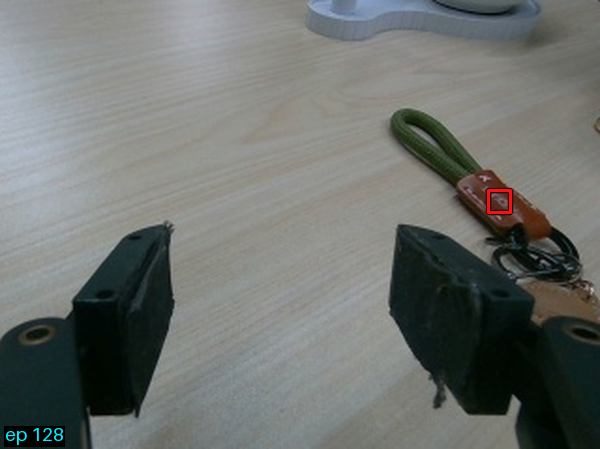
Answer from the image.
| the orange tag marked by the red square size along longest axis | 41 millimeters |
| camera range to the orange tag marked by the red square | 180 millimeters |
